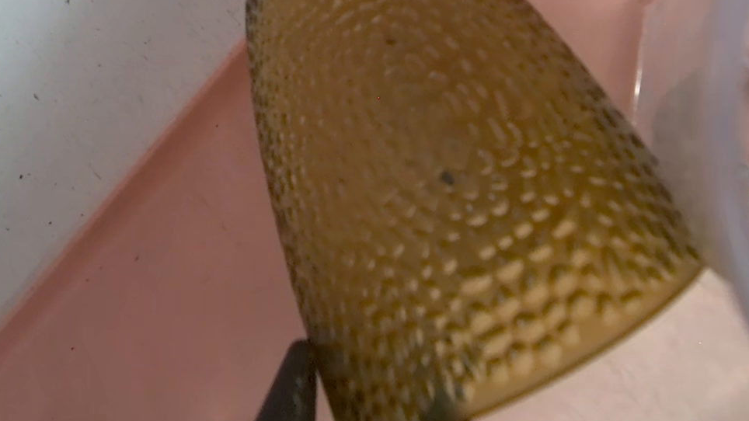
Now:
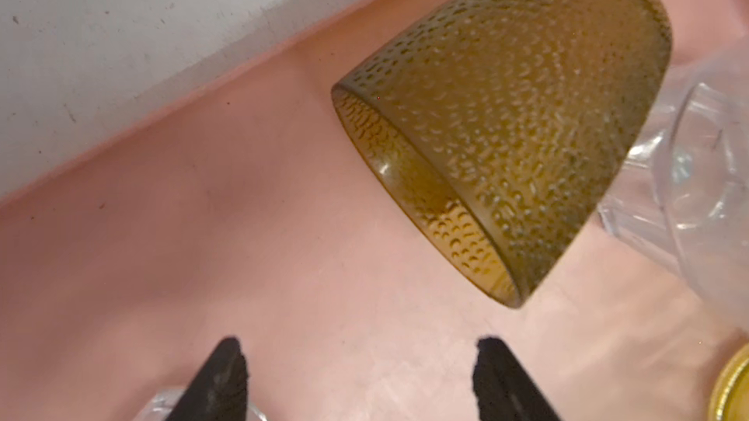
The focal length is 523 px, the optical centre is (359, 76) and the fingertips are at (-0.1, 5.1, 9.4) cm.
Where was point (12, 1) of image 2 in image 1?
[30, 80]
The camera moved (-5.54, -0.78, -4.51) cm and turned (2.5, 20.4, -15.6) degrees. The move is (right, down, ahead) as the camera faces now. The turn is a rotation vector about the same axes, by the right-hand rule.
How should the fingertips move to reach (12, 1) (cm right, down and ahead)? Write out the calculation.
Match in image 1: (30, 80)
Lens distortion: small
Corrected for the turn = (30, 80) rotated by (-2.5, -20.4, 15.6) degrees = (-305, -46)
Disparity in x = -305 - 12 = -317 px
Pixels from centre = -305 - 359 = -664 px
Depth = (focal length * move right - pixels from centre * move ahead) / disparity = (523 * (-5.54) - (-664) * (-4.51)) / (-317) = (-2897.42 - 2994.64) / (-317) = -5892.06 / (-317) = 18.6 cm
Right of the camera: about -12.4 cm
Down from the camera: about -2.5 cm
From the fingertips = (right, down, depth) - fingertips = (-12.4, -2.5, 18.6) - (-0.1, 5.1, 9.4) = (-12.3, -7.6, 9.2) cm
Between the fingers? no
